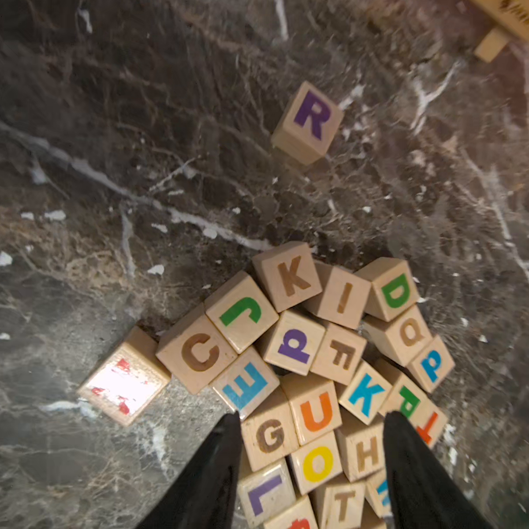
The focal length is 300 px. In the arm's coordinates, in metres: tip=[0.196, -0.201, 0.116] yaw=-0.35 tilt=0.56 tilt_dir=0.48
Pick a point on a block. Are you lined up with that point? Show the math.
Block: pixel (124, 384)
Going straight down, the gripper lands at: (254, 345)
Gap right in the picture ~ -0.062 m
Gap up in the picture ~ -0.011 m
Picture right, in the arm's axes = (cos(yaw), sin(yaw)) = (cos(-0.35), sin(-0.35)) = (0.939, -0.343)
Picture up, in the arm's axes = (-sin(yaw), cos(yaw)) = (0.343, 0.939)
Move = gap right * picture right + gap up * picture up = -0.062 * (0.939, -0.343) + (-0.011) * (0.343, 0.939) = (-0.062, 0.011) m
New position = tip + move = (0.196, -0.201) + (-0.062, 0.011) = (0.134, -0.190) m
Distance to move = sqrt((-0.062)**2 + 0.011**2) = 0.063 m
Lined up (within 0.02 m)? 0.063 >= 0.02, so no
